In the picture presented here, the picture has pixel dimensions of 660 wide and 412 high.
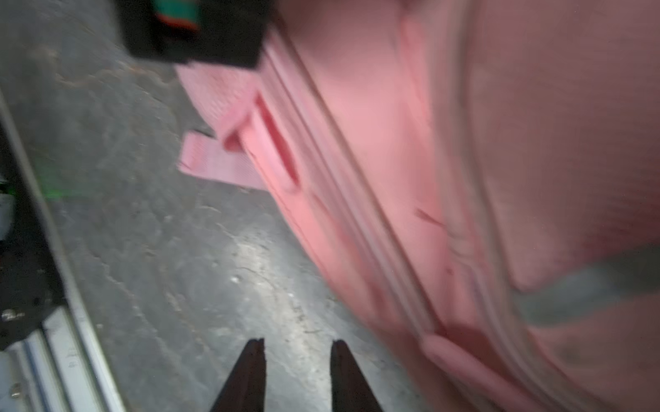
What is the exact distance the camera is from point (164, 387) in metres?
0.172

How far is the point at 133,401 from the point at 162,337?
0.148 ft

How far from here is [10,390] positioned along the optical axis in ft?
0.635

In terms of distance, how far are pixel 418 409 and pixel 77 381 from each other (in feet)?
0.746

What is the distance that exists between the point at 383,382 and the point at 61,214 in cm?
25.6

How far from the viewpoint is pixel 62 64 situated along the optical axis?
0.209 meters

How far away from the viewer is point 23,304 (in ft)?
0.614

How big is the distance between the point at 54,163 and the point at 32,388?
0.533 feet

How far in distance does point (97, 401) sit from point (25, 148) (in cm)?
20.5

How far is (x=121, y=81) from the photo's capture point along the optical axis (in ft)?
0.637

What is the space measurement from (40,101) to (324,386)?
31.0cm

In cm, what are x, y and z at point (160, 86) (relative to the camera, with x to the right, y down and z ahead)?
(-12.4, -8.2, 18.7)

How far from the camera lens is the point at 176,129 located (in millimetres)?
181

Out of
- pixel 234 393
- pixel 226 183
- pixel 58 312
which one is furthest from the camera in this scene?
pixel 58 312

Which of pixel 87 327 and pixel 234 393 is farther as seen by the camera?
pixel 87 327

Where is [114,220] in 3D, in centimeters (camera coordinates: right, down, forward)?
(-15.8, 0.9, 18.8)

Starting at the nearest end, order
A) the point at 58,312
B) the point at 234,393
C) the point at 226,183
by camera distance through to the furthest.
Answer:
the point at 234,393
the point at 226,183
the point at 58,312

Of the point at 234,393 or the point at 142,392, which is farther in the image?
the point at 142,392

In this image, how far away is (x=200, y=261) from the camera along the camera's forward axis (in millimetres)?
172

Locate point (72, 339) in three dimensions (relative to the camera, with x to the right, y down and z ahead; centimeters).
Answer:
(-18.9, 9.2, 18.9)

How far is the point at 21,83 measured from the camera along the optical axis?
0.218 m

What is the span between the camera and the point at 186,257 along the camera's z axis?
174mm

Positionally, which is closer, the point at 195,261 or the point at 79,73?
the point at 195,261
